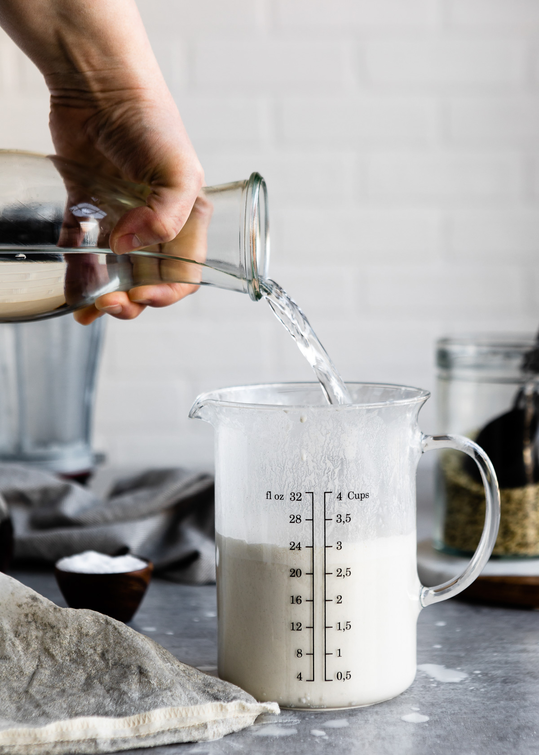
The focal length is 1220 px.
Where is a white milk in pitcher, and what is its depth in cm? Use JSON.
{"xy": [319, 622], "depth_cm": 65.0}
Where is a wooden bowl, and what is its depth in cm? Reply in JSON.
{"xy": [106, 590], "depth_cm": 78.3}
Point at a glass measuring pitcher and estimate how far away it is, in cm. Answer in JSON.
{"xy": [323, 539], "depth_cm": 64.8}
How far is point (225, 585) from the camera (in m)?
0.68
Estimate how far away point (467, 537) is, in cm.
88.0
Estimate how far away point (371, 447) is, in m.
0.66
